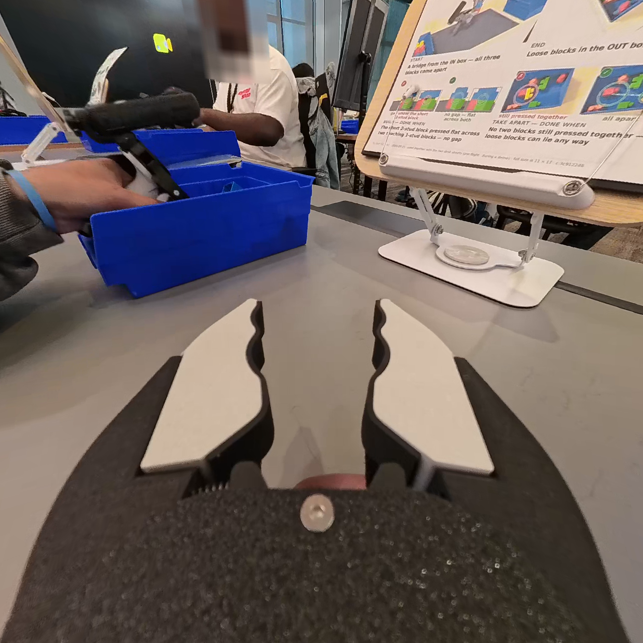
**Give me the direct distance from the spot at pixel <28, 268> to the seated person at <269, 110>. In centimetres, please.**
119.6

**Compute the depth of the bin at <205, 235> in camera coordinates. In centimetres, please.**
33.8

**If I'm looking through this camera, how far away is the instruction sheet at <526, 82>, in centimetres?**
26.3

